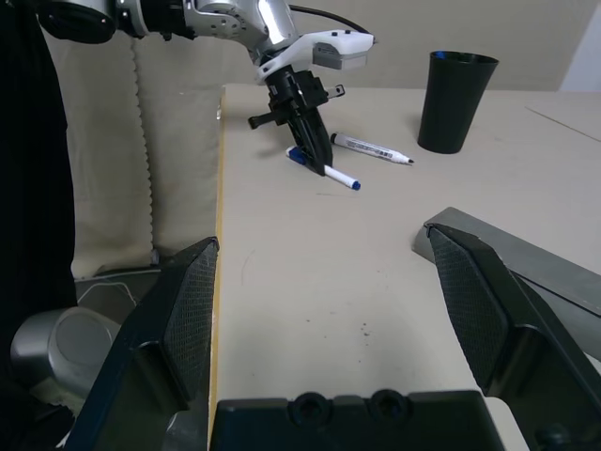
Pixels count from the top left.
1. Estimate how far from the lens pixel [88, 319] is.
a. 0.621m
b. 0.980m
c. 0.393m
c.
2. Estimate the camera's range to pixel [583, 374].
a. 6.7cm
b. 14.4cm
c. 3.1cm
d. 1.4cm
a.
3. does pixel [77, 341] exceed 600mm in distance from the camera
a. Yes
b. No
b.
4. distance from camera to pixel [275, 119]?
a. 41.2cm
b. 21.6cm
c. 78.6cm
a.
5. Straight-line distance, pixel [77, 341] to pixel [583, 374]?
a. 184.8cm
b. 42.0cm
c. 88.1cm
b.
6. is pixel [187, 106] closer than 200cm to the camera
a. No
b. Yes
b.
